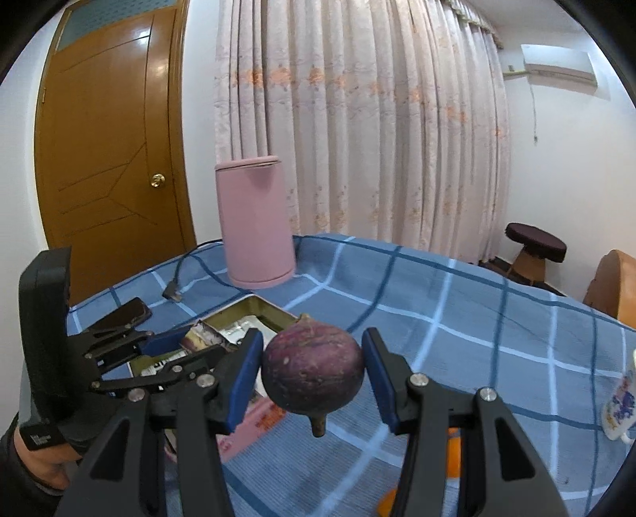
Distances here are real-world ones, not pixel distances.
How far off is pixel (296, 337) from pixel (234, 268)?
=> roughly 36.3 cm
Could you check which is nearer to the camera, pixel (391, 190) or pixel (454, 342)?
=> pixel (454, 342)
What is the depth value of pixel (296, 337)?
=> roughly 10.3 cm
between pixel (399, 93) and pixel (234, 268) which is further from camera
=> pixel (399, 93)
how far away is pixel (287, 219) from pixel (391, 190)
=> roughly 104.0 cm
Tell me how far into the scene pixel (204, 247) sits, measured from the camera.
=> roughly 57.6 cm
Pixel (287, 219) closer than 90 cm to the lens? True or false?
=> true
